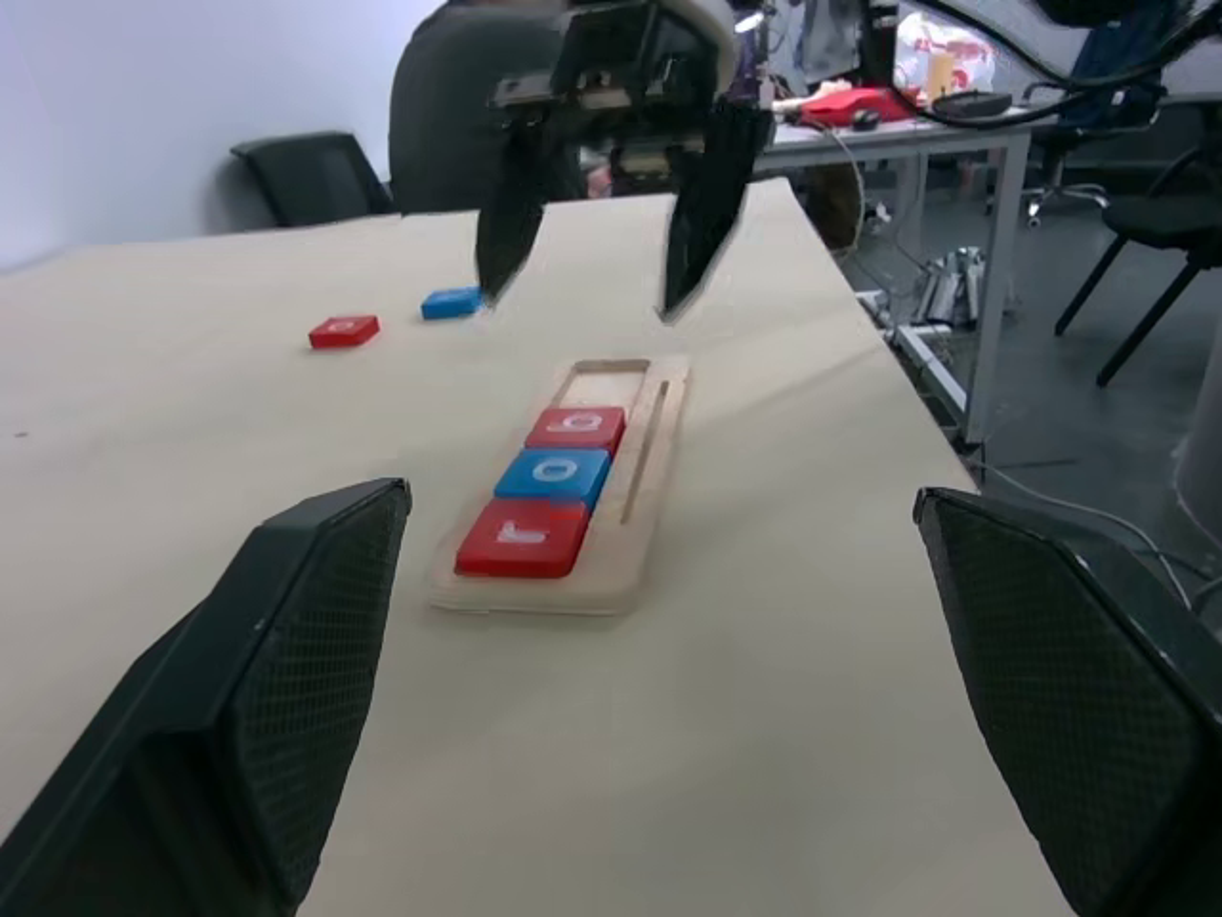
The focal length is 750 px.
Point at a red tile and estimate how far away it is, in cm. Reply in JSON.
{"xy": [524, 539], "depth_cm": 19.9}
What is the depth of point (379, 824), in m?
0.12
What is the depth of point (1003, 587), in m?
0.08
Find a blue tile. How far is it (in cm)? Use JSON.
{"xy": [562, 476], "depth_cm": 22.7}
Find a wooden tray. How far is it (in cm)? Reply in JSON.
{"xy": [642, 386], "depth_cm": 29.5}
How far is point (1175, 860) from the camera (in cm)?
5.9
